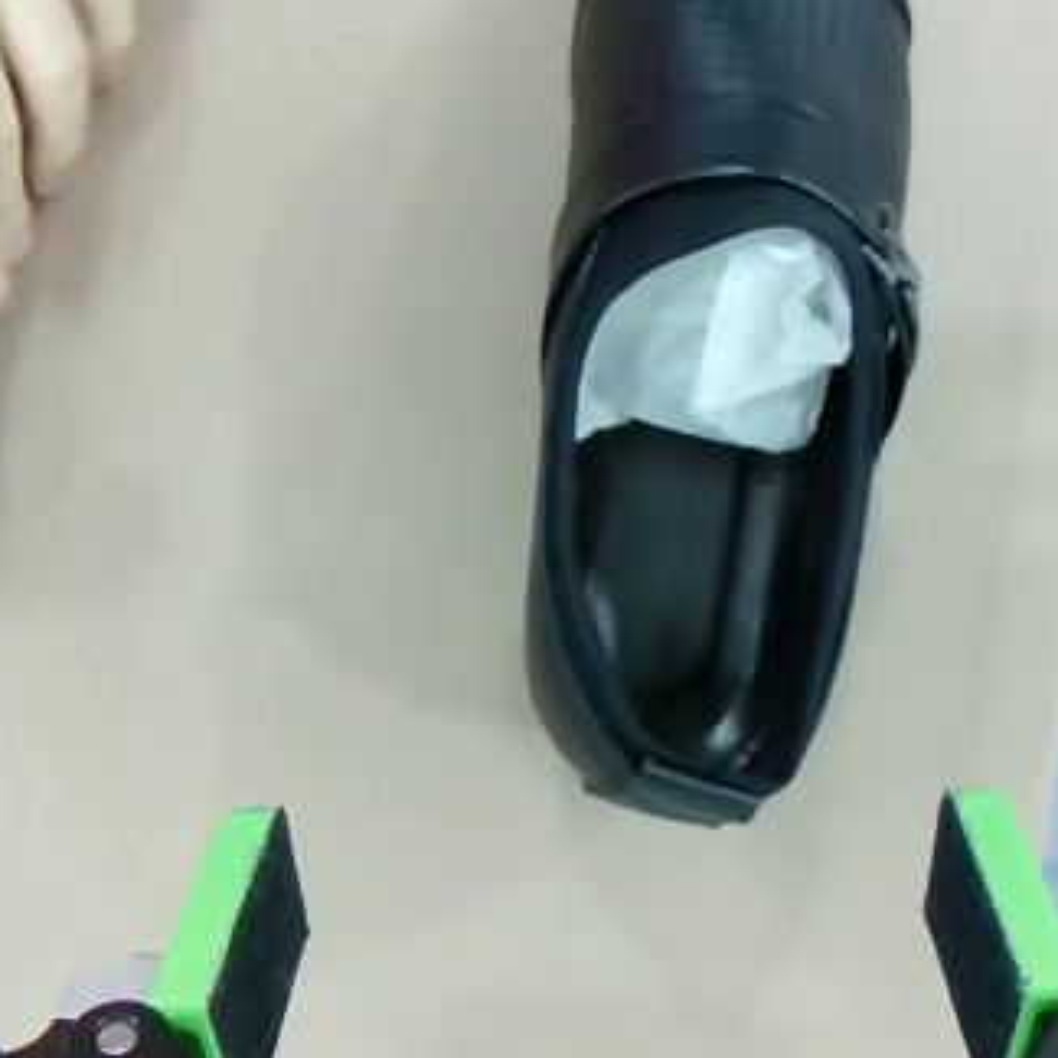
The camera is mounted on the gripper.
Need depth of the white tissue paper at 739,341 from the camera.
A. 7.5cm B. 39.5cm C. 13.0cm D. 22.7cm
D
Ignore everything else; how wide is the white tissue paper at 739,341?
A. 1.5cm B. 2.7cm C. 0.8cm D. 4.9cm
D
